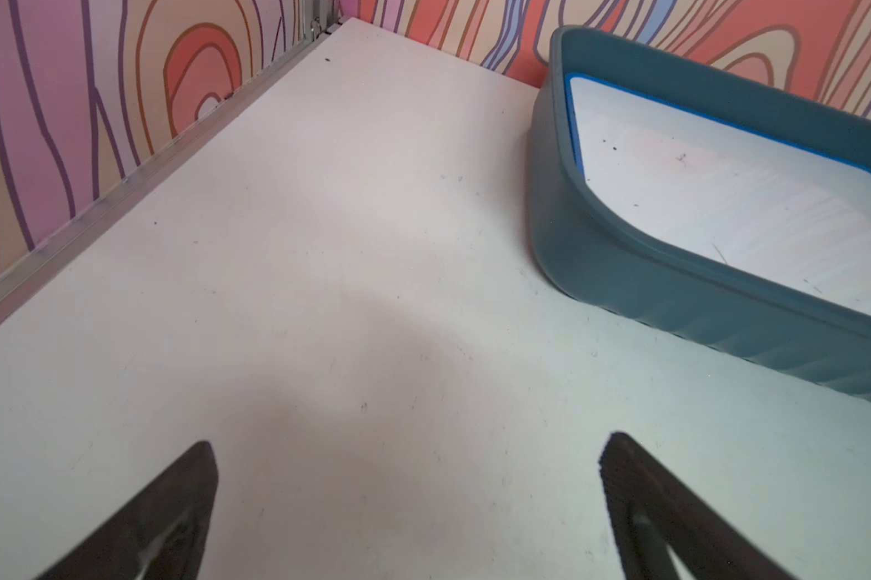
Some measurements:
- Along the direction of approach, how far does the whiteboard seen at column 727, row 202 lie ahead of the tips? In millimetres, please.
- Approx. 188 mm.
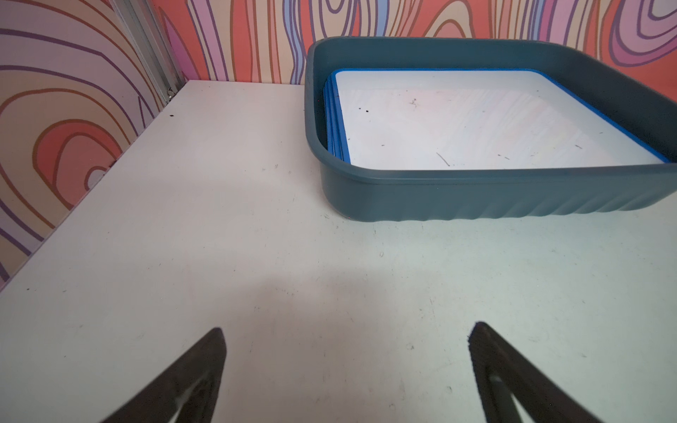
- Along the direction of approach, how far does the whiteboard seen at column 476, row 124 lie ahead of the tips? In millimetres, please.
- Approx. 195 mm.
